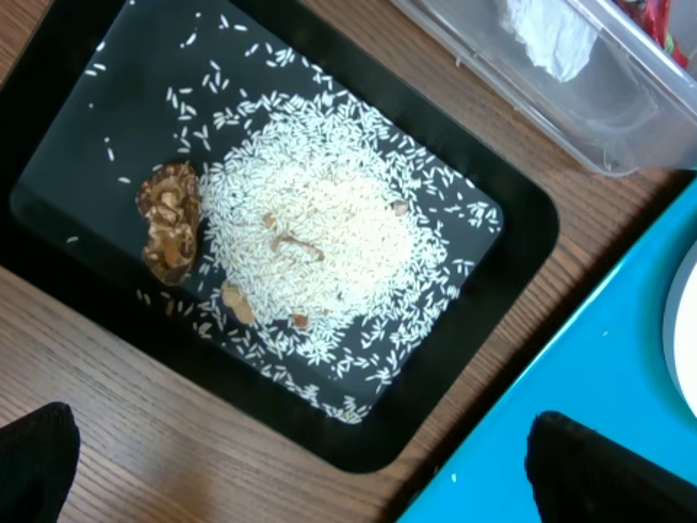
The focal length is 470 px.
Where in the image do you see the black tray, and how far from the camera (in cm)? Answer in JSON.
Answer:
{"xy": [57, 189], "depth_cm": 24.6}

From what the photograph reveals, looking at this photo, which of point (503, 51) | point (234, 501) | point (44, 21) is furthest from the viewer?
point (234, 501)

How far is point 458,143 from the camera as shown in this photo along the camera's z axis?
26.1cm

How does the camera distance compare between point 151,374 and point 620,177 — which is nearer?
point 151,374

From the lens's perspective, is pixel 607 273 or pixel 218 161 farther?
pixel 607 273

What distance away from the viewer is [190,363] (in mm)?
261

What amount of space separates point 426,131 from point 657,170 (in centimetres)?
15.2

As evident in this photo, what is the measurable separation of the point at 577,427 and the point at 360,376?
21.4 cm

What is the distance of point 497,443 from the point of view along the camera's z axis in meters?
0.317

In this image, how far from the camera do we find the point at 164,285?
0.265 meters

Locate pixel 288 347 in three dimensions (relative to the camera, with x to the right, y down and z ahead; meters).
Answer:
(-0.037, 0.052, 0.283)

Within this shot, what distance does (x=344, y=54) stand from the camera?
0.244 metres

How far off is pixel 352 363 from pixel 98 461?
16.9 centimetres

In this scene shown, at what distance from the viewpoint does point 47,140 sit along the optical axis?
241 millimetres

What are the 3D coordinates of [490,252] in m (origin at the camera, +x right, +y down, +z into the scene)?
(0.084, -0.006, 0.292)

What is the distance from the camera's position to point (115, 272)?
25.9cm

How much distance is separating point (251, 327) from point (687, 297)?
26.6 cm

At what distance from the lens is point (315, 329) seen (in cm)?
28.3
